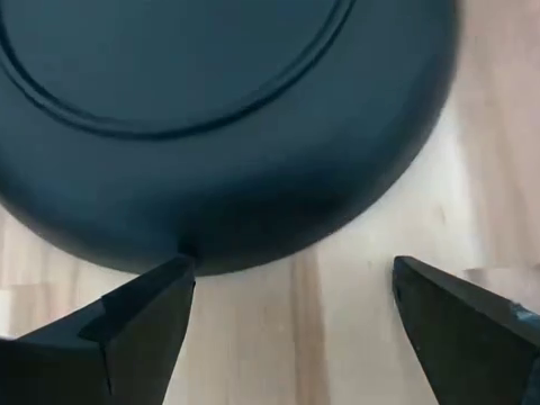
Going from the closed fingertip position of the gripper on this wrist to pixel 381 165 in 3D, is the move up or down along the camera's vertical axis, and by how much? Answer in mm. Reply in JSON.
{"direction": "up", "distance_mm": 30}

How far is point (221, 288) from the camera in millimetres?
120

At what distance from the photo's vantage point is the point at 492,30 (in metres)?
0.14

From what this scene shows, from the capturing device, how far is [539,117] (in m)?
0.12

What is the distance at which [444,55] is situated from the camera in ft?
0.37

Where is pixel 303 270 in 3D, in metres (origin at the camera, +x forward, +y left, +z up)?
(0.119, -0.011, -0.022)

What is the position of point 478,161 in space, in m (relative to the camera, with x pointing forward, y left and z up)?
(0.123, -0.070, 0.014)

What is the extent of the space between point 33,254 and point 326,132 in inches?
4.40

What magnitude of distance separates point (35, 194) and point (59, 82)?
0.114 ft

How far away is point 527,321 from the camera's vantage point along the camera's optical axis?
0.222 ft

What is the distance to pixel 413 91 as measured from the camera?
0.349 feet

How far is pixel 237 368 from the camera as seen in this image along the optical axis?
0.375ft

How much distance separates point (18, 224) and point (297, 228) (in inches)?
4.12

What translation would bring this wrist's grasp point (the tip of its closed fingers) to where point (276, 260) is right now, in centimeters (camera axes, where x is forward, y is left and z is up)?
(0.7, 0.6, 0.1)

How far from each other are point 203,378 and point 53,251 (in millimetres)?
70

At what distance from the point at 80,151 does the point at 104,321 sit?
6.1cm

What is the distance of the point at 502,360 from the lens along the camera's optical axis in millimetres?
66

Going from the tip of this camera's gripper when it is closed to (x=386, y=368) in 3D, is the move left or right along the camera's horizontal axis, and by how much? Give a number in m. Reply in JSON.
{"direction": "right", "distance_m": 0.028}

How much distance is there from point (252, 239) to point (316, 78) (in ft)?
0.16

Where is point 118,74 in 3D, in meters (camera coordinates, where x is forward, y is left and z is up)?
(0.107, 0.046, 0.038)

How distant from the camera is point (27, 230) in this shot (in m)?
0.13

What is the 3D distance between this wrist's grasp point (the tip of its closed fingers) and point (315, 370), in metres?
0.03
